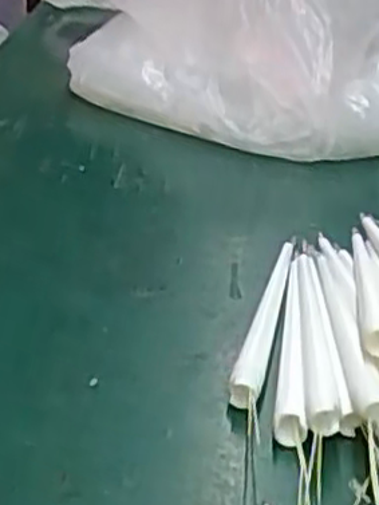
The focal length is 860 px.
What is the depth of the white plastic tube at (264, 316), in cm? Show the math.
Opposite edges: (293, 243), (237, 409)
True span: about 7.0 cm
Span in pixels = sqrt((293 - 237)^2 + (409 - 243)^2) = 175 px
Distance = focal length * true span / span in pixels = 860 * 7.0 / 175 = 34.4 cm
